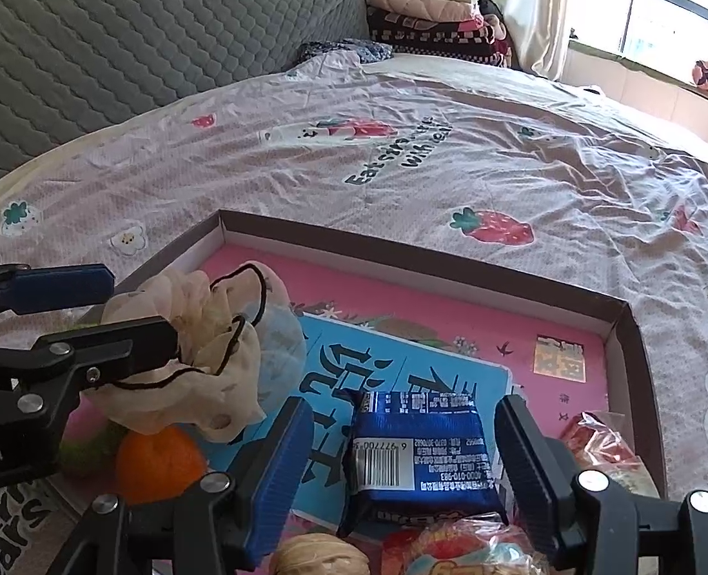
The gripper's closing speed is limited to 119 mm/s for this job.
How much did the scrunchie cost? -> Can't tell from the photo
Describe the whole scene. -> A shallow open box sits on a bed and holds a blue packet, a walnut, an orange item, a cream scrunchie and other wrapped items. Black gripper fingers reach in from the edges of the view. Behind the box are a grey quilted headboard, a stack of folded fabric and a bright window.
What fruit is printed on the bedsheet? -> Strawberries
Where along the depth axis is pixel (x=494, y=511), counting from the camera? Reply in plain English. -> 4.7 in.
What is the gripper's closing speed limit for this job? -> The closing speed limit is 119 mm/s.
